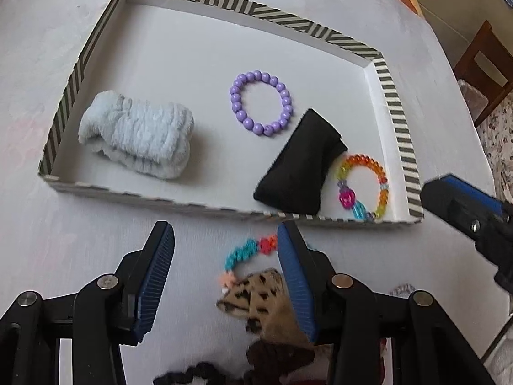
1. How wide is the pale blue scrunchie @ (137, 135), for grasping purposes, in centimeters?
The pale blue scrunchie @ (137, 135): about 5.1 centimeters.
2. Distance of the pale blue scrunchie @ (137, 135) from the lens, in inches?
The depth is 7.0 inches.
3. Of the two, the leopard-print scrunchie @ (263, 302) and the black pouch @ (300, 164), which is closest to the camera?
Looks like the leopard-print scrunchie.
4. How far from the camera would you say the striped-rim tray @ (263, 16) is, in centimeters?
Maybe 29.3 centimeters.
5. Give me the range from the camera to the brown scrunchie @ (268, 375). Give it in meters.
Close to 0.143 meters.
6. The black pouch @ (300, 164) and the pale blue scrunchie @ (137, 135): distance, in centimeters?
Best guess: 11.9 centimeters.
